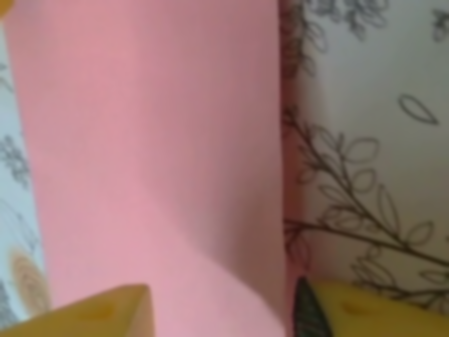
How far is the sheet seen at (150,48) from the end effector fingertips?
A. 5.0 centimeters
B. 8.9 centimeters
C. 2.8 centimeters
A.
